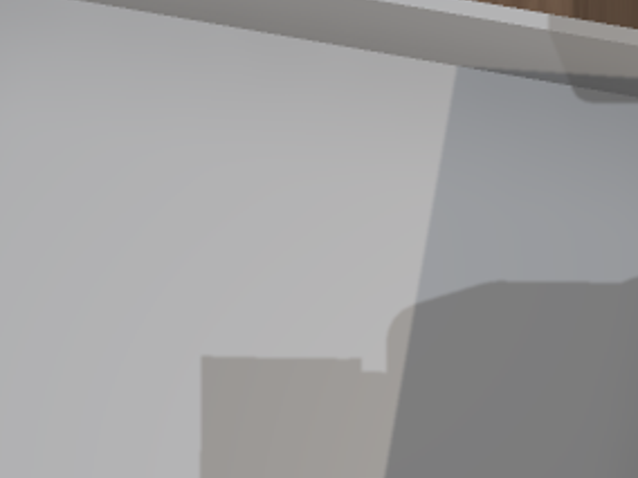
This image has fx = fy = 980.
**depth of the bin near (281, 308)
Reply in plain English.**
Relative to the camera, the bin near (281, 308) sits at a depth of 11.6 inches.

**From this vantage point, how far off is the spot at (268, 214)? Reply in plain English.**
The spot at (268, 214) lies at roughly 11.6 inches from the camera.

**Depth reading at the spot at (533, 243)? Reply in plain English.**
Measured from the camera, the spot at (533, 243) is 11.7 inches away.

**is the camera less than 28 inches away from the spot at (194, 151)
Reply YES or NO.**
YES

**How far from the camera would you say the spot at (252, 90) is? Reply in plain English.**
Along the camera's viewing axis, the spot at (252, 90) is 11.5 inches out.

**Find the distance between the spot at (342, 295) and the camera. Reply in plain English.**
The camera sees the spot at (342, 295) at a depth of 11.6 inches.

